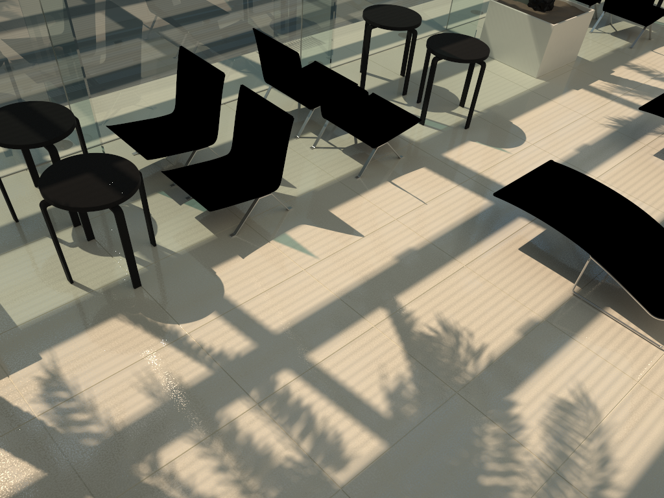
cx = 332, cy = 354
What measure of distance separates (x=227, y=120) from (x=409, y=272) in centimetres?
293

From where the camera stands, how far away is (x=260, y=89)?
663 cm

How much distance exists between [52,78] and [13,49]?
38cm

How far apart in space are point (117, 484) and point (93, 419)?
20.2 inches

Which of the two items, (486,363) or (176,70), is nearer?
(486,363)

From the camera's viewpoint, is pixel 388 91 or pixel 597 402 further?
pixel 388 91

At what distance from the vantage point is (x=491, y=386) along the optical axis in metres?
4.06

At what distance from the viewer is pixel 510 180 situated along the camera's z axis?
5830mm

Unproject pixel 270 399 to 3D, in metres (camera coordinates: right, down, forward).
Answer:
(-0.42, 0.31, 3.84)

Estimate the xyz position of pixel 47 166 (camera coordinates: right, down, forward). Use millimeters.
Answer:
(-2704, -1787, 5376)

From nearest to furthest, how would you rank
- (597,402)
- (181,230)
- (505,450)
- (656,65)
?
(505,450)
(597,402)
(181,230)
(656,65)

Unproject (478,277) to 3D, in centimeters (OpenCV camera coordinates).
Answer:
(125, -66, 481)

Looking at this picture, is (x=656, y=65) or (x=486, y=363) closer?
(x=486, y=363)

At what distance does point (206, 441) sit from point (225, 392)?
0.40 m

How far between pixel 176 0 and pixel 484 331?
13.9 feet

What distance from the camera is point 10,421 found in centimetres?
358

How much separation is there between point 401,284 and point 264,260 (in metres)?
1.16

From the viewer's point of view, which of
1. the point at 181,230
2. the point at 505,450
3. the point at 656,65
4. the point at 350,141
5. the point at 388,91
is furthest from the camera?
the point at 656,65

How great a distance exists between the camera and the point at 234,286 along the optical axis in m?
4.52

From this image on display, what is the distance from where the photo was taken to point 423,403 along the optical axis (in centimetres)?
392

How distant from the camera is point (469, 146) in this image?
20.4 feet

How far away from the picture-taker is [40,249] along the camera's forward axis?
4.62 m

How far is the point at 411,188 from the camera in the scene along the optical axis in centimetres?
560
